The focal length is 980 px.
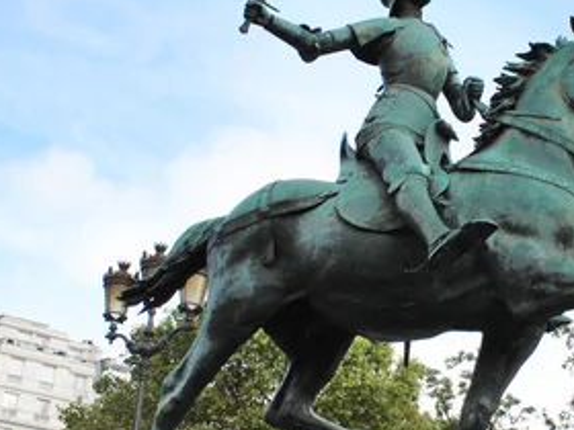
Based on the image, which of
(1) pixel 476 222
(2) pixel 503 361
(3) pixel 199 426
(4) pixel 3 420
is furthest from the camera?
(4) pixel 3 420

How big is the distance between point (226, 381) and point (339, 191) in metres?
23.5

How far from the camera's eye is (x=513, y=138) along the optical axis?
5.77 m

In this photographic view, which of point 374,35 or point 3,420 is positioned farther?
point 3,420

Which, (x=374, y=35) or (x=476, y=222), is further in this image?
(x=374, y=35)

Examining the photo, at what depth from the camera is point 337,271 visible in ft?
19.0

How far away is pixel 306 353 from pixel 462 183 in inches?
66.7

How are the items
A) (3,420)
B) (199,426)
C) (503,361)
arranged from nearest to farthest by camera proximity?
(503,361) < (199,426) < (3,420)

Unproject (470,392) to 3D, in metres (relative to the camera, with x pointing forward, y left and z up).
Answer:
(5.83, -1.10, -1.06)

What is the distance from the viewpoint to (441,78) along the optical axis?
257 inches

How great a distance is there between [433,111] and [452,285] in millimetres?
1364

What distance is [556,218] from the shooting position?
5.29 m

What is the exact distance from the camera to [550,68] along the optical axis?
239 inches

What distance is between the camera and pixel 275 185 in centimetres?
628

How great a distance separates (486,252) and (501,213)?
240 mm

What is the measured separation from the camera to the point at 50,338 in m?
82.2

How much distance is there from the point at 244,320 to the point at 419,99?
179 cm

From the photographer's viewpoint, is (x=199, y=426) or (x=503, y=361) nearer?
(x=503, y=361)

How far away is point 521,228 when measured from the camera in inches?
207

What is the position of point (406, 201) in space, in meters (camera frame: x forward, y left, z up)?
(5.34, -0.66, 0.07)

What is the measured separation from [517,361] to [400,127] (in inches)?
62.2

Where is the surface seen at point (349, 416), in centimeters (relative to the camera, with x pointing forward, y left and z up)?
(2756, -177, -562)

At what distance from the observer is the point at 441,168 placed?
5900 millimetres
